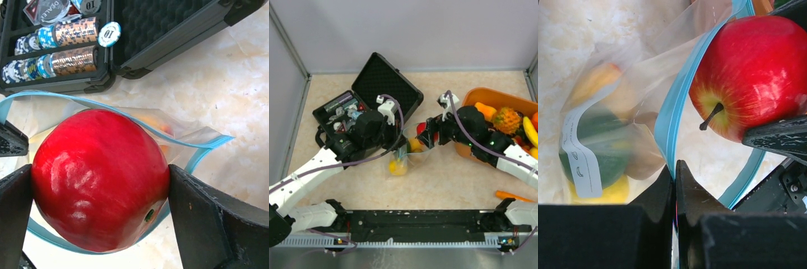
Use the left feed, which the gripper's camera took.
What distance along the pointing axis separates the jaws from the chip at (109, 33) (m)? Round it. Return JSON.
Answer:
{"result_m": 0.27}
